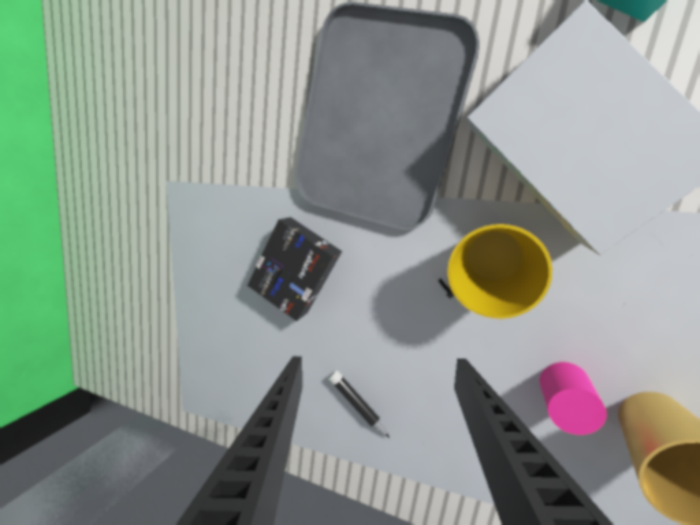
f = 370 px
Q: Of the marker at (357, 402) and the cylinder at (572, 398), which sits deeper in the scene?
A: marker
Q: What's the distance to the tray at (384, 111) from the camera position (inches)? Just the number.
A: 16.4
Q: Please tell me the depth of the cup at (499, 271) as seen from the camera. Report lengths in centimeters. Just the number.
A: 40.9
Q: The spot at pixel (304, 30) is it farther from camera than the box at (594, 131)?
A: yes
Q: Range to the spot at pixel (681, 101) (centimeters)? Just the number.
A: 28.2
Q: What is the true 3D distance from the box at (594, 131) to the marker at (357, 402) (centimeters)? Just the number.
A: 40.2
